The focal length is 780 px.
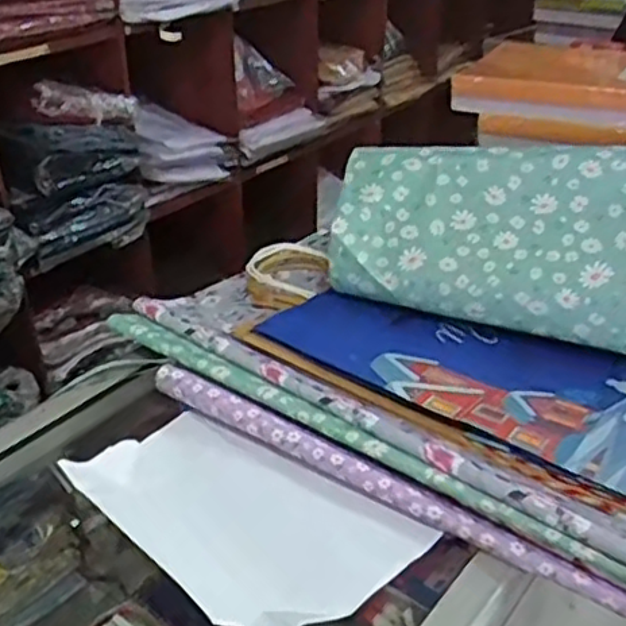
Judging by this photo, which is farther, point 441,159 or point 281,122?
point 281,122

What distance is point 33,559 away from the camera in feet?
4.52

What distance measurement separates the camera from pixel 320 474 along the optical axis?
1.781 feet

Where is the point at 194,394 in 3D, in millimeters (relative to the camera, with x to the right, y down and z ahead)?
(-90, 62, 589)

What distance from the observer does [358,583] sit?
472mm

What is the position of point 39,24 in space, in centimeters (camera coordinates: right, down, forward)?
(-37.6, -39.6, 105.2)

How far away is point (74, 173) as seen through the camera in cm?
114.8

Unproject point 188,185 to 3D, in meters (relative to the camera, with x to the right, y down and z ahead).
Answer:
(-0.225, -0.229, 1.389)

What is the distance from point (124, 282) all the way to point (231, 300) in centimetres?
64.5

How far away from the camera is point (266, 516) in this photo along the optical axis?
0.52 m

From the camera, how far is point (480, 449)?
1.792 ft

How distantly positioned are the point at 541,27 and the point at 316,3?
23.14 inches

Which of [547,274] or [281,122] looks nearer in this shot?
[547,274]

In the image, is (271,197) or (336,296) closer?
(336,296)

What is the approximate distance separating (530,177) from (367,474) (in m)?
0.28

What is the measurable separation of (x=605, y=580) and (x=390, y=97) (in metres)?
1.51

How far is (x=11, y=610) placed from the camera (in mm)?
1362

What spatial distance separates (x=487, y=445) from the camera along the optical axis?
1.796 ft

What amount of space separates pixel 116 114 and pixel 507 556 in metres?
0.92

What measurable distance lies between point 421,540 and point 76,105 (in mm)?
864

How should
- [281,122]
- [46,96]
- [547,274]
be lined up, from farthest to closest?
[281,122] > [46,96] > [547,274]

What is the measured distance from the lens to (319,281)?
777mm

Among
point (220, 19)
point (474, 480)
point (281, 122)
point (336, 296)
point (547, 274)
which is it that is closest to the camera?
point (474, 480)
